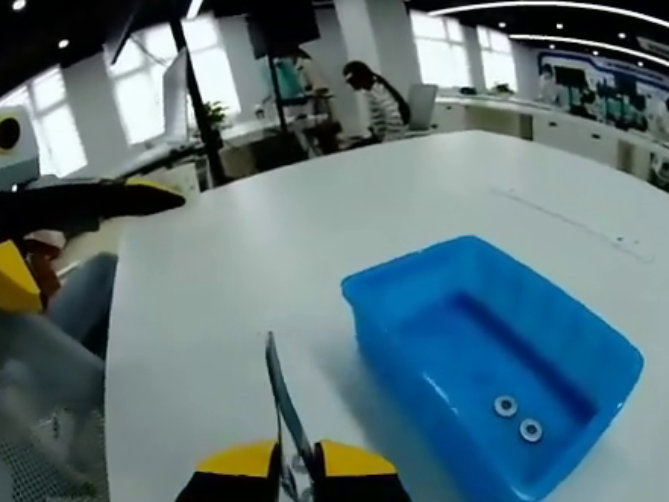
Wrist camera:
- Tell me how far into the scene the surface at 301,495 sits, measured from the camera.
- roughly 128 mm
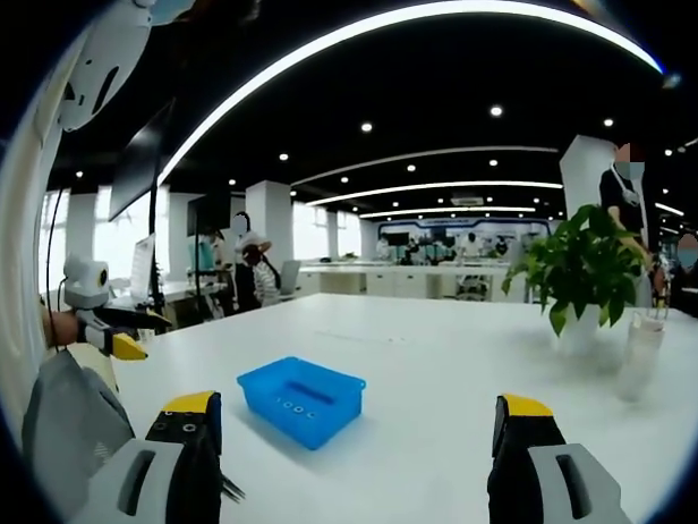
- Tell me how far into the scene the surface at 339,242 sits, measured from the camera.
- roughly 5324 mm
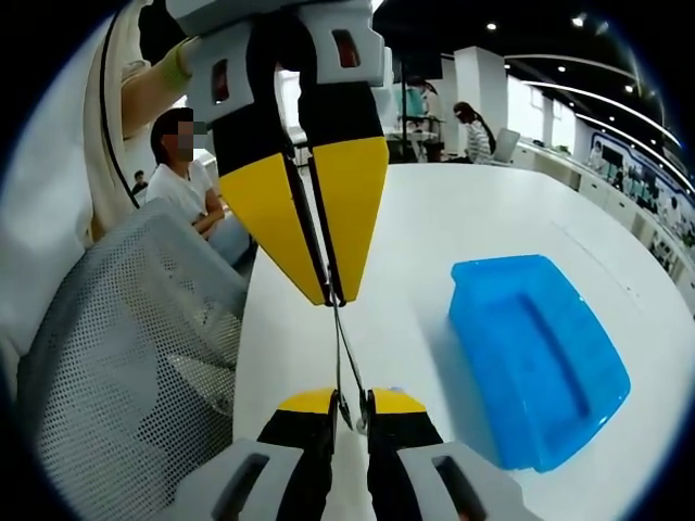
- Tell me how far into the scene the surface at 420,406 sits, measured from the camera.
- roughly 81 mm
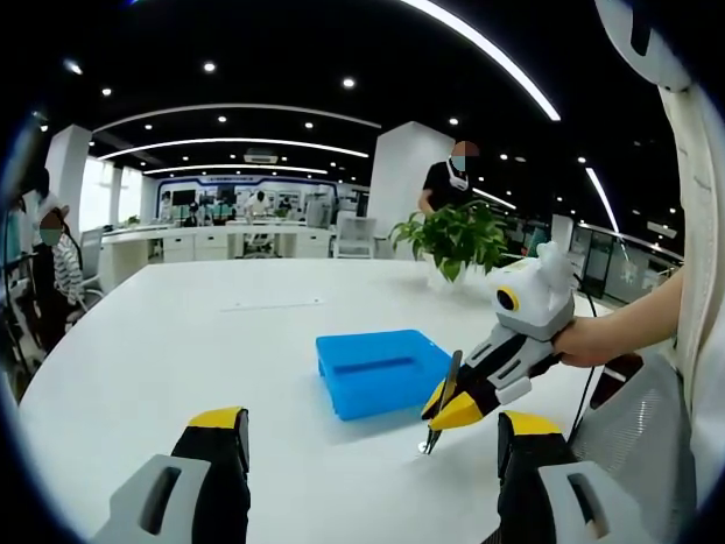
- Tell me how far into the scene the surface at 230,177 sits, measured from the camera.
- roughly 4598 mm
